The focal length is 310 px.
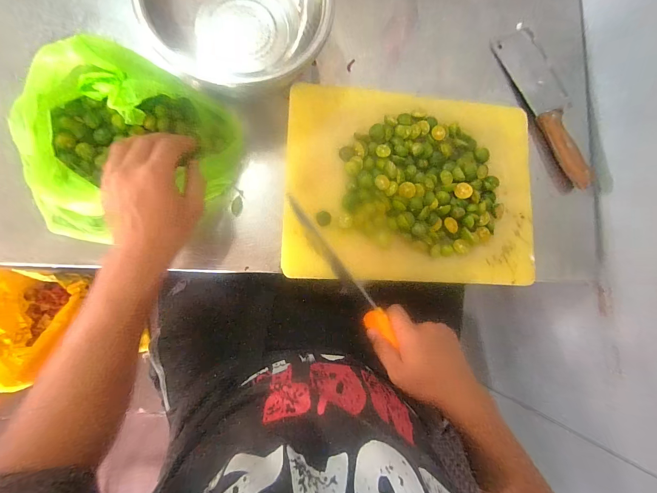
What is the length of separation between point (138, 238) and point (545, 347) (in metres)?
0.788

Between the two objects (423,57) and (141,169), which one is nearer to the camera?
(141,169)

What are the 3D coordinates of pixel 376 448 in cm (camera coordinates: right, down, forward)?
(3.9, 16.2, 25.1)

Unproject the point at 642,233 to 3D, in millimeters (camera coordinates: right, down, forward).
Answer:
(462, -19, 460)

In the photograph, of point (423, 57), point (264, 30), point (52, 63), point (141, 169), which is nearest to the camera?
point (141, 169)

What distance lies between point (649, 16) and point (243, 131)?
662 mm

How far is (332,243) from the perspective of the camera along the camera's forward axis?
46.5 centimetres

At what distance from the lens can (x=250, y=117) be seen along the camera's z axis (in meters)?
0.487

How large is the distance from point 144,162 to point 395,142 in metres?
0.341

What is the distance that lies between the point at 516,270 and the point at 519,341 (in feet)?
1.173

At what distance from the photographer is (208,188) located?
0.466m

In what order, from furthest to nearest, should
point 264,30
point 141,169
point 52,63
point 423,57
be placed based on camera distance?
point 423,57 → point 264,30 → point 52,63 → point 141,169

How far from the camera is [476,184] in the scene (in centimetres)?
48.3

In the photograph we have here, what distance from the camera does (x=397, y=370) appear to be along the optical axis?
370 millimetres

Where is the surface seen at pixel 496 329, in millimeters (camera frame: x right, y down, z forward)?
(434, 213, 806)

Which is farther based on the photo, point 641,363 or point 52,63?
point 641,363

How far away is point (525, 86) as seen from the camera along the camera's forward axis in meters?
0.543

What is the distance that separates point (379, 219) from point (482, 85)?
0.320 meters

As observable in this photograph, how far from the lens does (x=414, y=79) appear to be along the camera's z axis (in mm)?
543

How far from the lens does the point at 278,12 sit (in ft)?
1.505

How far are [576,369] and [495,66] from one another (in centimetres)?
59.0

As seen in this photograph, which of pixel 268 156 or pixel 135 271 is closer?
pixel 135 271

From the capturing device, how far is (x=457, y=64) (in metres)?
0.549
